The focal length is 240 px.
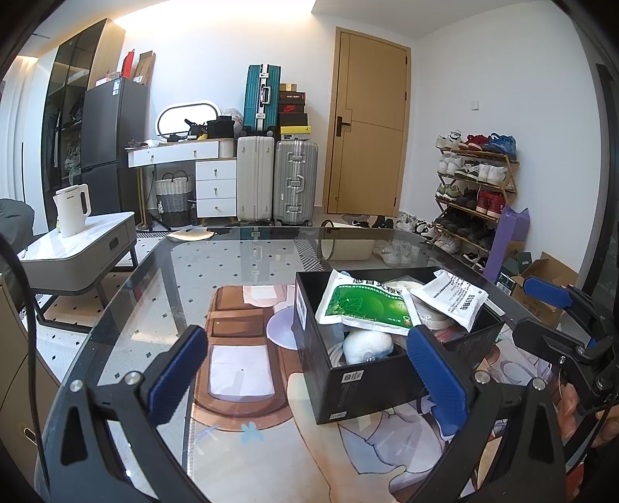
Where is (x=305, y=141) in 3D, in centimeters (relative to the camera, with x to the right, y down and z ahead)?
(-2.5, -99.2, 185.8)

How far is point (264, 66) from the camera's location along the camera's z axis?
1.423m

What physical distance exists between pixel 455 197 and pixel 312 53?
1926 mm

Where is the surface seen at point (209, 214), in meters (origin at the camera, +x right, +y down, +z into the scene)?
(-0.827, -0.361, 1.856)

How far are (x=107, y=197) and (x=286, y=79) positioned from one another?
1990mm

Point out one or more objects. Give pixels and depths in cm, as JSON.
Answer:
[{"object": "worktop", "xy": [162, 279], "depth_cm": 33.1}, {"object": "large printed cartoon mat", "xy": [247, 391], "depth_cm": 17.4}, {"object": "open black box", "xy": [371, 391], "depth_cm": 14.2}]

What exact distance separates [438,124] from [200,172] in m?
2.225

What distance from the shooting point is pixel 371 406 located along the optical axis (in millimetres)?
153

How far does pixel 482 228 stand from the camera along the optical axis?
136.9cm

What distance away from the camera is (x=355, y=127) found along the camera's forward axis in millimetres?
2182

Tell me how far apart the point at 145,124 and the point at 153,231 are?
3.682 ft

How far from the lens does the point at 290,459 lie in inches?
4.73

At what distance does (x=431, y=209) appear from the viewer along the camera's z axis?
2106 millimetres

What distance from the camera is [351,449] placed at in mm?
129

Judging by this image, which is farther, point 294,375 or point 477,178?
point 477,178

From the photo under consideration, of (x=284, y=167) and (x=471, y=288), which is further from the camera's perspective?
(x=284, y=167)

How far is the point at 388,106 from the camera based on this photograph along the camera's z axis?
6.961ft

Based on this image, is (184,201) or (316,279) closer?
(316,279)
